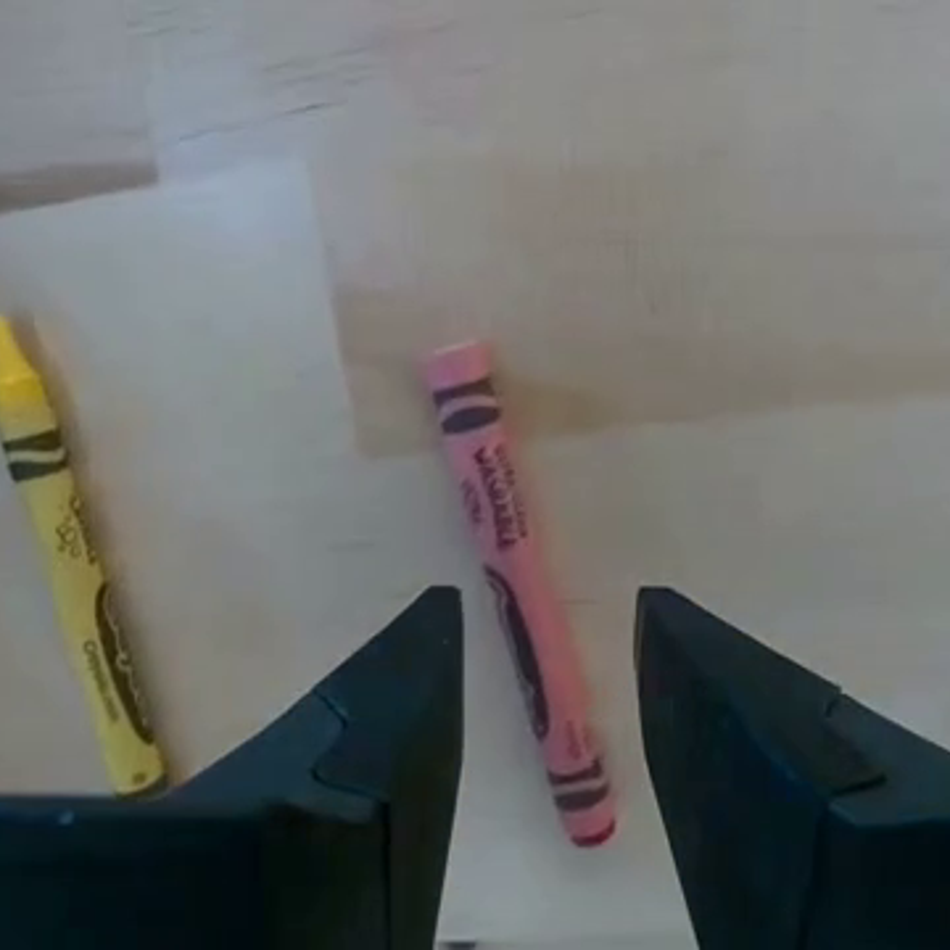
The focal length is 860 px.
1. If the camera were rotated 180 degrees about its viewing axis, would the yellow crayon at (x=64, y=552) appear to the right of the gripper?
(A) no
(B) yes
(B)
2. If a divider were set up midway between the yellow crayon at (x=64, y=552) and the pink crayon at (x=515, y=621), which compartment would the pink crayon at (x=515, y=621) end up in, from the camera's view: left or right?
(A) left
(B) right
(B)
